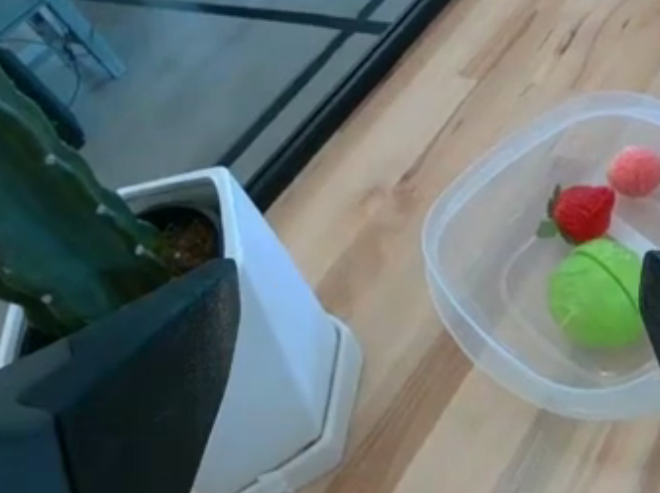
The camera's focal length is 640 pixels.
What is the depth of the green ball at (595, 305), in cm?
30.8
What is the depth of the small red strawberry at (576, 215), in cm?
34.5
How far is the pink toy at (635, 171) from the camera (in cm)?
36.6
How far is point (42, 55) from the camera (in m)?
3.136
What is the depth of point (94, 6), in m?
4.131
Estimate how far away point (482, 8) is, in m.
0.590
